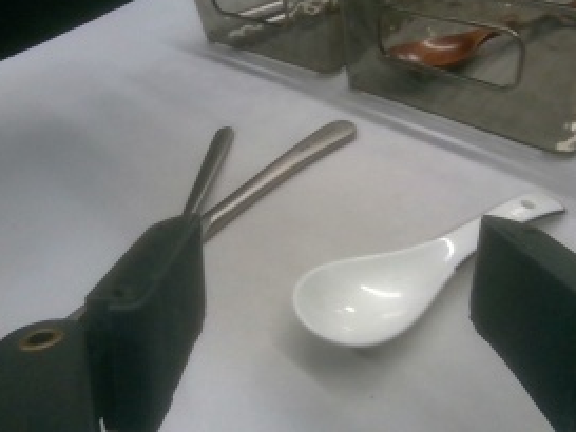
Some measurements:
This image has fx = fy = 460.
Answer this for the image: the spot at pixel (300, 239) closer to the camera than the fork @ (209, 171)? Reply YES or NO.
YES

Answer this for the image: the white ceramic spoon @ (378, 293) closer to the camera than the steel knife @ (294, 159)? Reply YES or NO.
YES

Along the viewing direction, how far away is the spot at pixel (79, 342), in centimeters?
Close to 6.5 cm.

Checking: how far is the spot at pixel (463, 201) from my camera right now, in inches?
Roughly 8.9 in.

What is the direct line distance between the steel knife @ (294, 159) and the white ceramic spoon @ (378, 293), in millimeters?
Estimated: 107 mm.

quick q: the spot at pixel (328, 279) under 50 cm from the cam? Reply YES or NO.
YES

